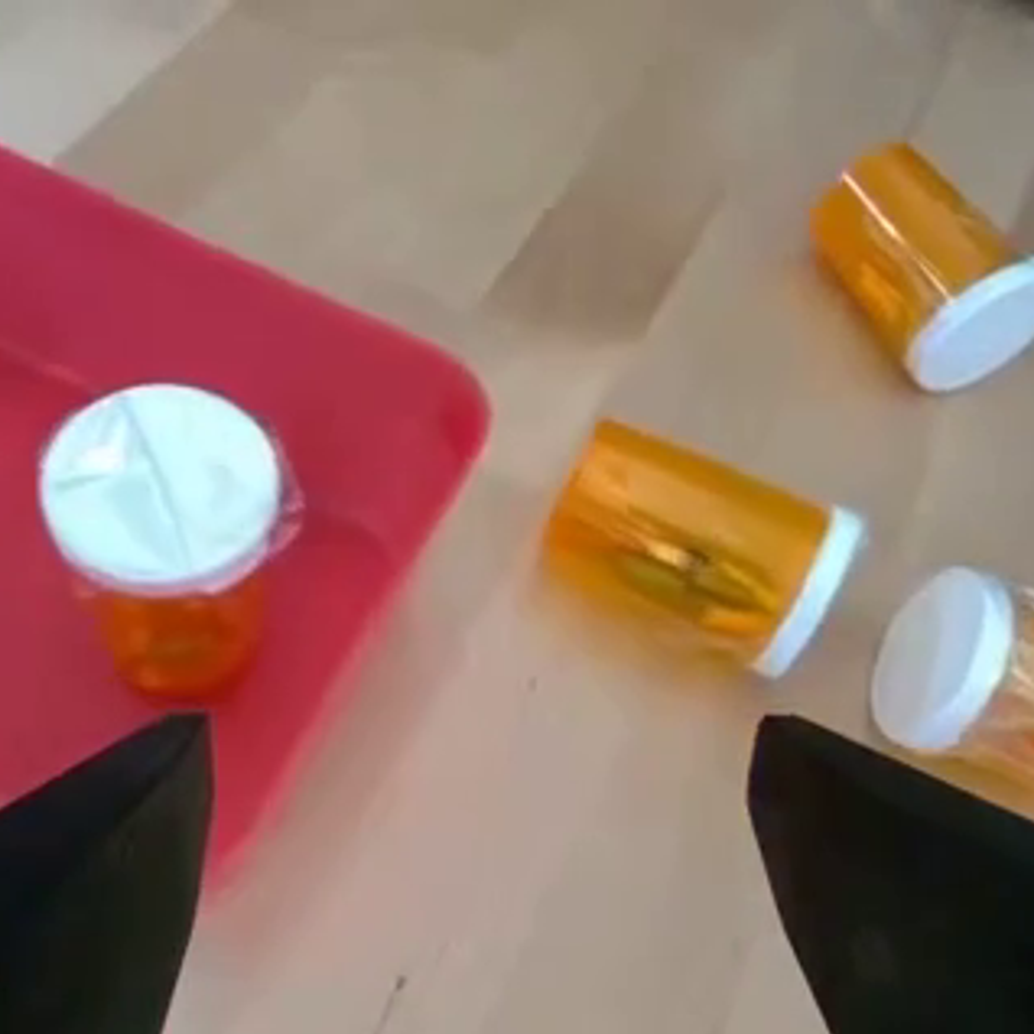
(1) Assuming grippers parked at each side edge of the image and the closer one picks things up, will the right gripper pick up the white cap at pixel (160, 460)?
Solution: no
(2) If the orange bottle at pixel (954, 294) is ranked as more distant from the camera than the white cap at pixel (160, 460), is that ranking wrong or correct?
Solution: correct
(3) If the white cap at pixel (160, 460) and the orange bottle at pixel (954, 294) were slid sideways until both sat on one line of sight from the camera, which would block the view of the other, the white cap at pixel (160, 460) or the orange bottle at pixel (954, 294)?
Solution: the white cap
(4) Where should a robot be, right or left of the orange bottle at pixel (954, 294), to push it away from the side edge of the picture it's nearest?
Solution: right
